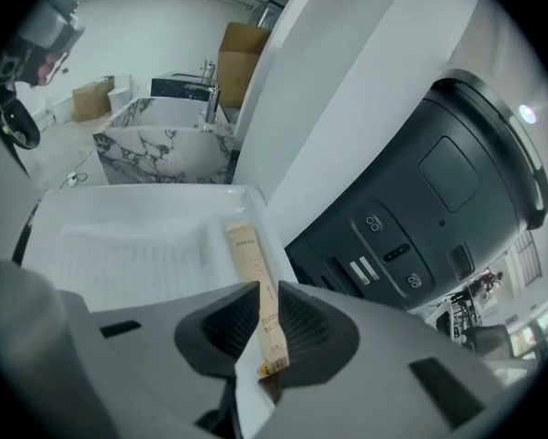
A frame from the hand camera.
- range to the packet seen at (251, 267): 0.20 meters
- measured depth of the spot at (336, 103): 0.14 meters
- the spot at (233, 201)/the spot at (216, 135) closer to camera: The spot at (233, 201)
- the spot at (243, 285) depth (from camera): 0.10 meters
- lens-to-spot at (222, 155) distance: 0.45 meters
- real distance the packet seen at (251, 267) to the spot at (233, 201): 0.14 meters
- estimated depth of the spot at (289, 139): 0.20 meters
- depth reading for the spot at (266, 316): 0.17 meters
